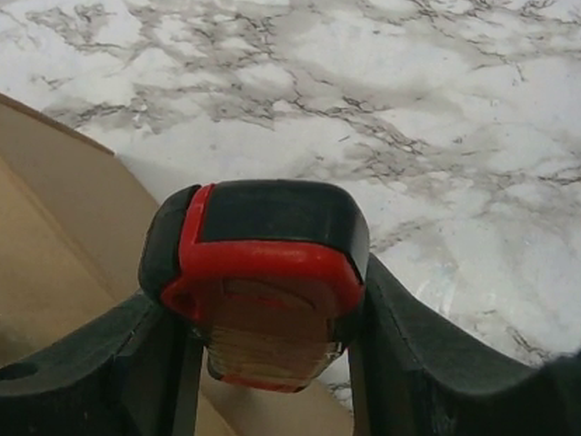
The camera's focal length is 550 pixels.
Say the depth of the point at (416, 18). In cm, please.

I'd estimate 41.3 cm.

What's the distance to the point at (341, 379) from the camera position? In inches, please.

Maybe 14.6 in.

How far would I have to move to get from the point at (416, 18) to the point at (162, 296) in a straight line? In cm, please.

That's roughly 37.9 cm.

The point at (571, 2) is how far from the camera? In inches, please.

I'd estimate 15.9 in.

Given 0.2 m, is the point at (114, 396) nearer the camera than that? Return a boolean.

true

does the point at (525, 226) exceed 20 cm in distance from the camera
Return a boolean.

true

